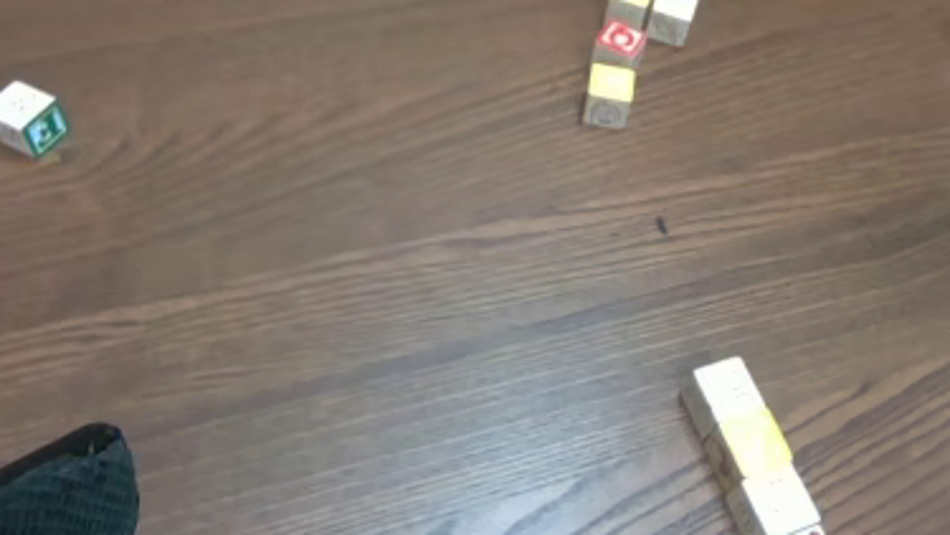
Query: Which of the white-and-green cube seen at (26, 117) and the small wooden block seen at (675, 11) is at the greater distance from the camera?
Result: The small wooden block is deeper.
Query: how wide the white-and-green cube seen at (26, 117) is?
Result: The white-and-green cube seen at (26, 117): about 40 mm.
